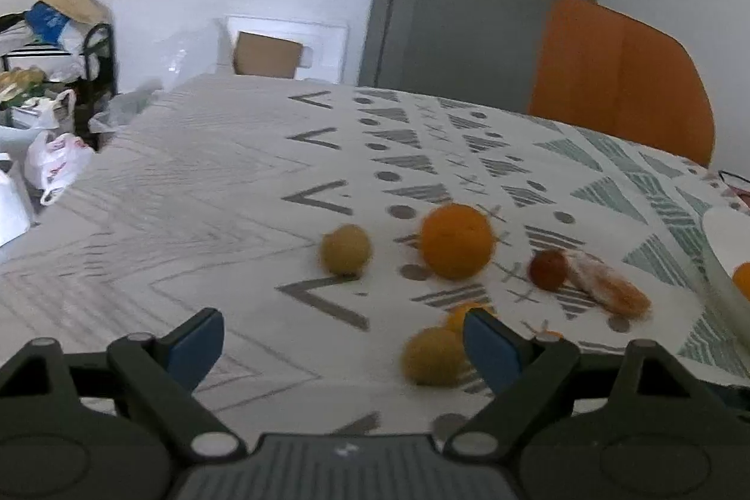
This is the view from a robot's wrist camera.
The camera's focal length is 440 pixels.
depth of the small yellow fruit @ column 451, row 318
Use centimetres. 19.8 cm
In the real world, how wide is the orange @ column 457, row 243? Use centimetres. 4.0 cm
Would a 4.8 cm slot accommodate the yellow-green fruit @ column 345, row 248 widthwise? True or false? true
